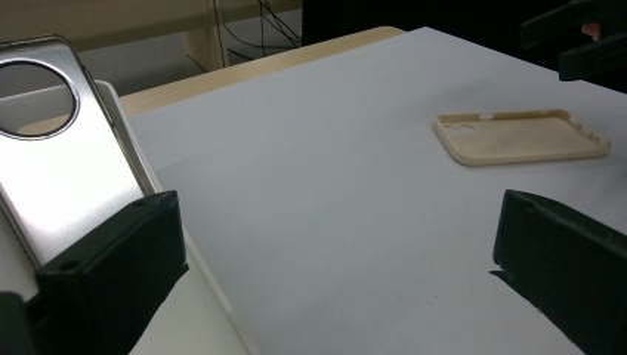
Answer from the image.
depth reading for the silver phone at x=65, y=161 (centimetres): 22
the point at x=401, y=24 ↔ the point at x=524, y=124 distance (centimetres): 108
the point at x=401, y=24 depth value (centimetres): 129
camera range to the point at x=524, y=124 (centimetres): 37
